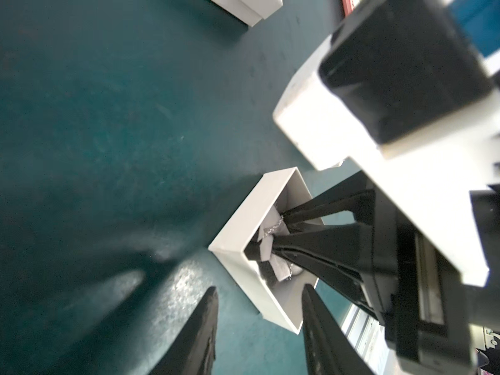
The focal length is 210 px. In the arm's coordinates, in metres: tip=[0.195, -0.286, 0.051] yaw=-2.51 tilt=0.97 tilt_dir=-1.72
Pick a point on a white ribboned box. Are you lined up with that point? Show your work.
White ribboned box: pixel (286, 300)
Going straight down, the gripper lands at: (208, 280)
Error right in the picture: about 0.055 m
Error up in the picture: about -0.020 m
Picture right, in the arm's axes = (cos(yaw), sin(yaw)) = (cos(-2.51), sin(-2.51)) = (-0.807, -0.590)
Picture up, in the arm's axes = (-sin(yaw), cos(yaw)) = (0.590, -0.807)
Move = error right * picture right + error up * picture up = 0.055 * (-0.807, -0.590) + (-0.020) * (0.590, -0.807) = (-0.056, -0.016) m
Target = tip + move = (0.195, -0.286) + (-0.056, -0.016) = (0.139, -0.302) m
Distance to move = sqrt((-0.056)^2 + (-0.016)^2) = 0.058 m
Lined up (within 0.02 m)? 0.058 >= 0.02, so no
